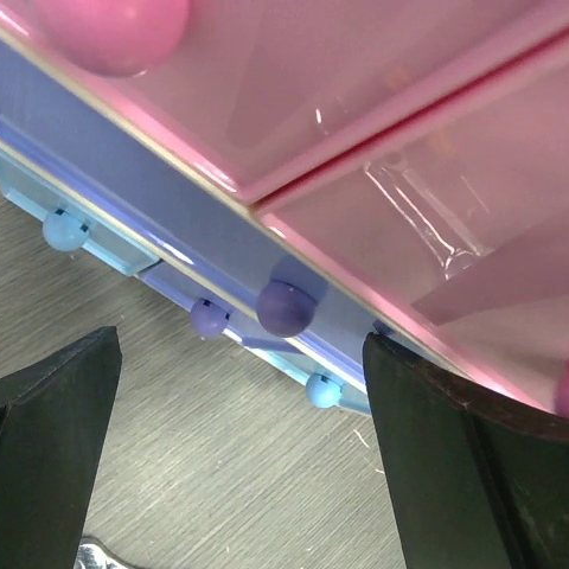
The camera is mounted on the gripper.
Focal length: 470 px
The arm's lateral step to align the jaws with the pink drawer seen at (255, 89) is 0.003 metres right.
